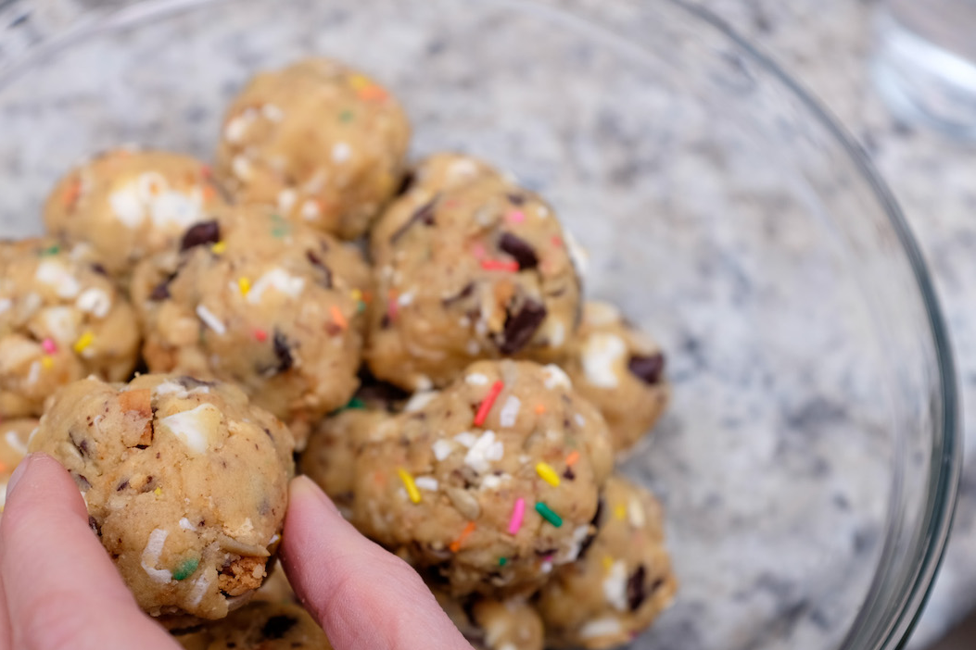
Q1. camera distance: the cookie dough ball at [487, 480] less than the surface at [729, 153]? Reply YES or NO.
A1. YES

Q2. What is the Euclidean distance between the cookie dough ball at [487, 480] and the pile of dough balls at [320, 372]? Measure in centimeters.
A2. 3.8 cm

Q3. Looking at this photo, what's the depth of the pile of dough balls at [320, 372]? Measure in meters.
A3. 0.208 m

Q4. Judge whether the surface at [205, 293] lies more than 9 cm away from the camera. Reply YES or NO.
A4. YES

